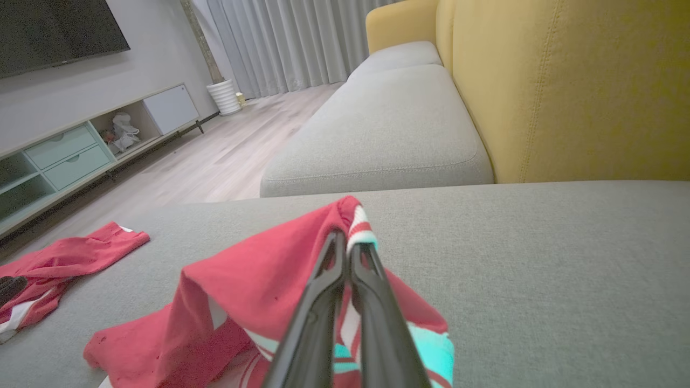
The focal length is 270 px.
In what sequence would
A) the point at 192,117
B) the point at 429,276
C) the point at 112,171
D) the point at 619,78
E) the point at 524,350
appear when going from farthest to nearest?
the point at 192,117
the point at 112,171
the point at 619,78
the point at 429,276
the point at 524,350

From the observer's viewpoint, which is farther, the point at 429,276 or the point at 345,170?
the point at 345,170

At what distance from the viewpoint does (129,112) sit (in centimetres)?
225.9

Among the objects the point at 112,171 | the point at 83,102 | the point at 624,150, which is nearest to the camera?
the point at 624,150

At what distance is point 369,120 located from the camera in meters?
0.745

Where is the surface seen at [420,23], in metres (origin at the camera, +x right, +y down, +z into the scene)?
(0.652, -1.670, 2.259)

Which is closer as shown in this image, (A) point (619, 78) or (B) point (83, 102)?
(A) point (619, 78)

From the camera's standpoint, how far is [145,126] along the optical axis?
2.302 m

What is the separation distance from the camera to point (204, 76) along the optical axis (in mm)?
3201

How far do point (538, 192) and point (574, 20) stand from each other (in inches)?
9.19

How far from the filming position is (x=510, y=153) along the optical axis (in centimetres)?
50.0

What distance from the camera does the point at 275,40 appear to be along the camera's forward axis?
3.457 m

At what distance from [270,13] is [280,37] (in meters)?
0.277

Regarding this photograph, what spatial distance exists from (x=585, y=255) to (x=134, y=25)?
3626 millimetres

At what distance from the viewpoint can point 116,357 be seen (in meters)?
0.235

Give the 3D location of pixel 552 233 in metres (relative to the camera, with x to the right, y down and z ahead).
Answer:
(0.224, 0.019, 0.282)

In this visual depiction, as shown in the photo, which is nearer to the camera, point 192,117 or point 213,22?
point 192,117

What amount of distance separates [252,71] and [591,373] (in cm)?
444.2

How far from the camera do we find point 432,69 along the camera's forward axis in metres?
1.230

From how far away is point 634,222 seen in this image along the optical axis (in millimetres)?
274

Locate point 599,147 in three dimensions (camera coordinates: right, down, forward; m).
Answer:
(0.401, -0.107, 0.404)

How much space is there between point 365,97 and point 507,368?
0.948 m

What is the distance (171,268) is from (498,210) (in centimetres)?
44.8
